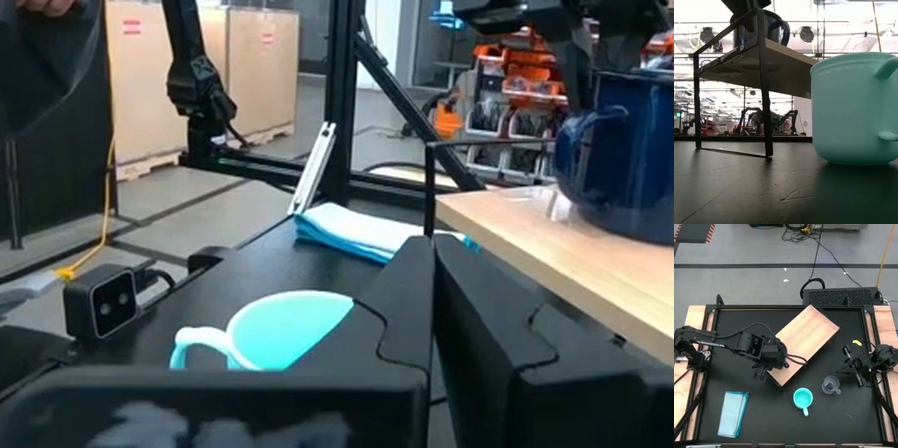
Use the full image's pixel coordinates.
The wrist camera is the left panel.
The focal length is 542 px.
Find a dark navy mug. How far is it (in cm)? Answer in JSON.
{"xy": [667, 153], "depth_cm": 28.6}
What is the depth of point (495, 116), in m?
2.328
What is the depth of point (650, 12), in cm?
33.0
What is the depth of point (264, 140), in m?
3.827
